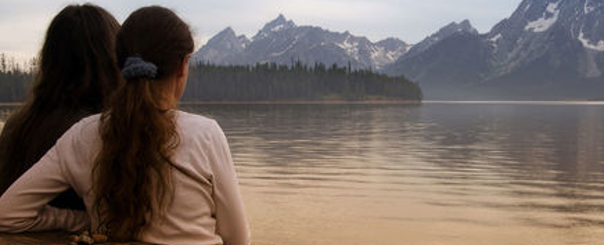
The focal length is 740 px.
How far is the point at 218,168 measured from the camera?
4451mm

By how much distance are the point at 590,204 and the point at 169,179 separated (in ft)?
67.0

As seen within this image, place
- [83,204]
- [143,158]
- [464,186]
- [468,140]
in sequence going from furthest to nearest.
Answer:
[468,140]
[464,186]
[83,204]
[143,158]

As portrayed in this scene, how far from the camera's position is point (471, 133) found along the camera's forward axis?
6299 centimetres

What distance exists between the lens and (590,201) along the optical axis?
22.9m

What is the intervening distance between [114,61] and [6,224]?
4.67 feet

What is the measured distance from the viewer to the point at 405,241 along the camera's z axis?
1661 cm

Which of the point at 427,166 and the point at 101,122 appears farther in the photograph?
the point at 427,166

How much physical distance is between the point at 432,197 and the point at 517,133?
139 ft

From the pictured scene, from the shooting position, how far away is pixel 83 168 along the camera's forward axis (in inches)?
181

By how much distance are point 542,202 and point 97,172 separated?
20367 mm

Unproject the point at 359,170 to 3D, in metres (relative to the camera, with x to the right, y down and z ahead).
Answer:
(2.47, 2.08, 31.68)

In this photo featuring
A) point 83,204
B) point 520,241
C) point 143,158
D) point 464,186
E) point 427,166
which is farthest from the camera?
point 427,166

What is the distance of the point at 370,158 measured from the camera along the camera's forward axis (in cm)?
3755

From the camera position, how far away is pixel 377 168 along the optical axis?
32955mm

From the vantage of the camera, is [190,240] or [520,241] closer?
[190,240]

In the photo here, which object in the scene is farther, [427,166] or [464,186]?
[427,166]

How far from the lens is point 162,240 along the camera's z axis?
464 cm

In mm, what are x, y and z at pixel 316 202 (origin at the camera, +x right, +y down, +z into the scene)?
(448, 2419, 22370)

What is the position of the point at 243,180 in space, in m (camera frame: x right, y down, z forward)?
(-2.18, 2.17, 27.98)

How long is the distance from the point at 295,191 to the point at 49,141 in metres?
19.2

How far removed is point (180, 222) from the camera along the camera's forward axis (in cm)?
461

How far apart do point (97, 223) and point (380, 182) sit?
77.5 ft
